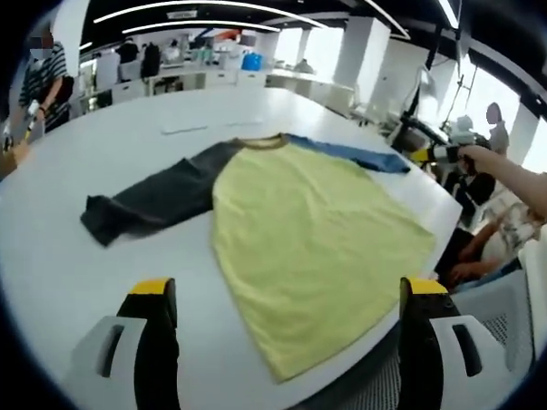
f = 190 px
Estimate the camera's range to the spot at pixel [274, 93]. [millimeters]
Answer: 924 millimeters
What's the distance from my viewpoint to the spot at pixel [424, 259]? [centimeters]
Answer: 24.1 centimeters
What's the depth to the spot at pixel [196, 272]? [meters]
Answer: 0.196 meters
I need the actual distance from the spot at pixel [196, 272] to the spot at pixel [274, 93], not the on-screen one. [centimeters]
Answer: 99.8 centimeters
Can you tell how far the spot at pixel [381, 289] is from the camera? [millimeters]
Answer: 202 millimeters
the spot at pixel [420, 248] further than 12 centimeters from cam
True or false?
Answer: true
